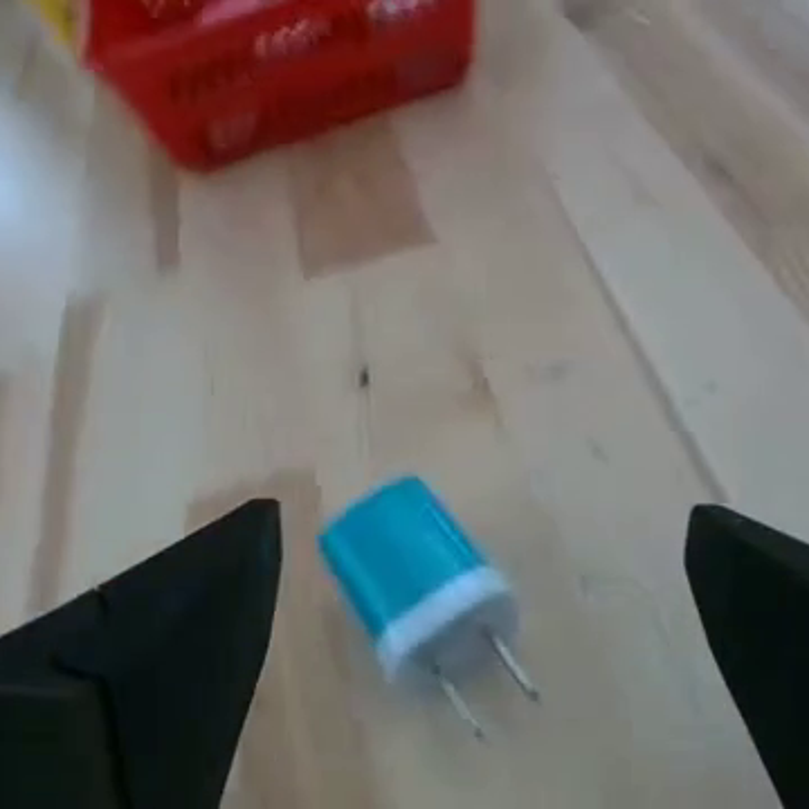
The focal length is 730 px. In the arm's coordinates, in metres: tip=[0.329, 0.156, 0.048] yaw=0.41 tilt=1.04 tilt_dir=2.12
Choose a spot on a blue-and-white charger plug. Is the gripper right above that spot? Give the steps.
Blue-and-white charger plug: pixel (407, 571)
Going straight down, the gripper lands at: (537, 669)
Offset right in the picture ≈ -0.021 m
Offset up in the picture ≈ 0.010 m
Picture right, in the arm's axes = (cos(yaw), sin(yaw)) = (cos(0.41), sin(0.41)) = (0.917, 0.399)
Picture up, in the arm's axes = (-sin(yaw), cos(yaw)) = (-0.399, 0.917)
Move = offset right · picture right + offset up · picture up = -0.021 · (0.917, 0.399) + 0.010 · (-0.399, 0.917) = (-0.023, 0.001) m
New position = tip + move = (0.329, 0.156) + (-0.023, 0.001) = (0.306, 0.157) m
Length of the move = √((-0.023)² + 0.001²) = 0.023 m
Lined up (within 0.02 m)? 0.023 ≥ 0.02, so no
